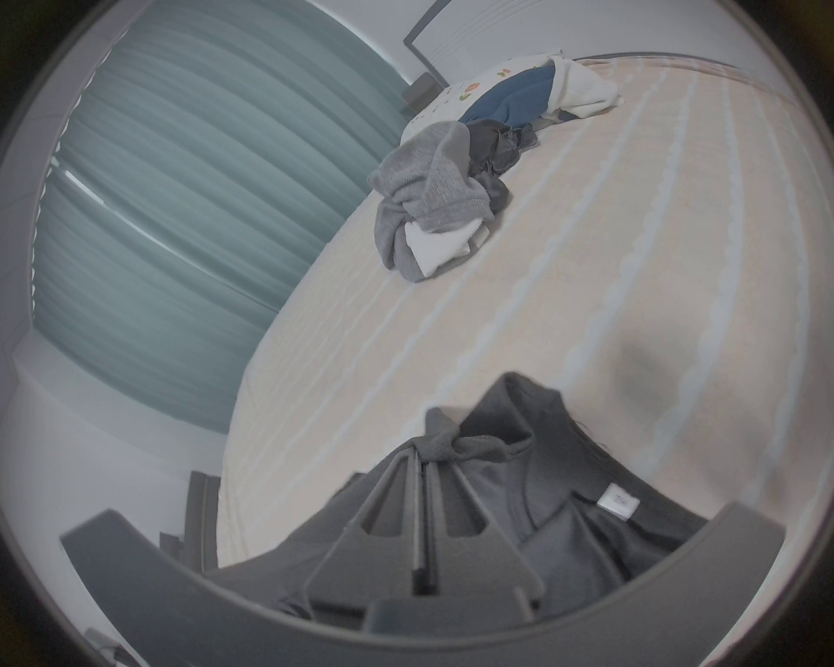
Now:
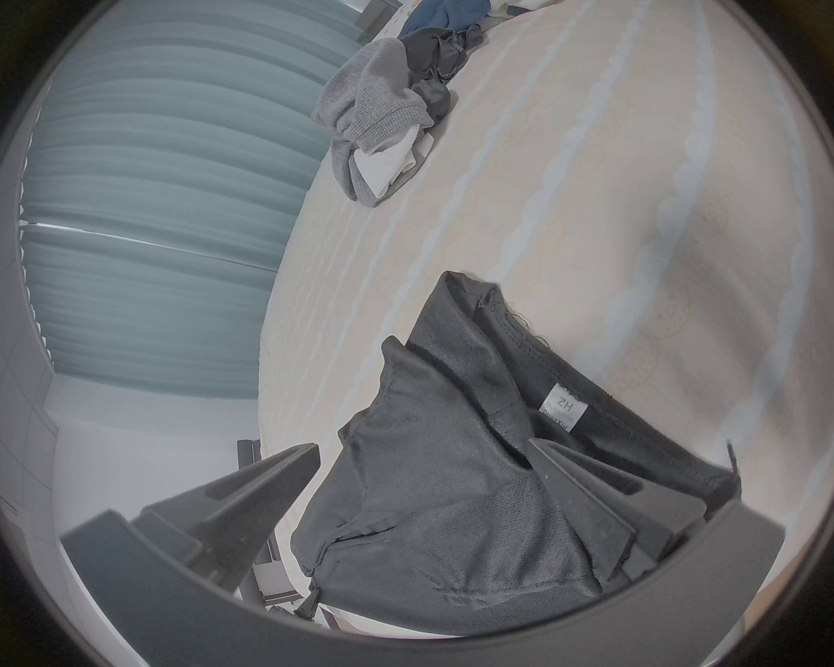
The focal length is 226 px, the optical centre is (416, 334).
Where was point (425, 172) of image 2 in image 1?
[477, 262]
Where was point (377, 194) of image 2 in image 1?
[425, 273]
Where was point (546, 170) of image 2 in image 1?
[606, 291]
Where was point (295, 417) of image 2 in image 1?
[277, 476]
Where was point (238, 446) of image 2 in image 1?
[192, 476]
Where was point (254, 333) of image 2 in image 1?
[237, 366]
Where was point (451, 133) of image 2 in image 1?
[507, 231]
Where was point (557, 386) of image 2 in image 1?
[613, 485]
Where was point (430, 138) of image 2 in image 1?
[486, 231]
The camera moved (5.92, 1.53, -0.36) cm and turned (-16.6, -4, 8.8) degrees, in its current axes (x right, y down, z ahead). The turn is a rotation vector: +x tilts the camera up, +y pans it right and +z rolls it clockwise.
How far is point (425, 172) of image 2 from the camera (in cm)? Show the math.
Same point in image 1: (477, 262)
Lens distortion: too large to triangulate
Depth by eye ≈ 21.3 cm
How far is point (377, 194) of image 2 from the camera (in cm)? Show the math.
Same point in image 1: (425, 273)
Lens distortion: too large to triangulate
Depth by eye ≈ 24.4 cm
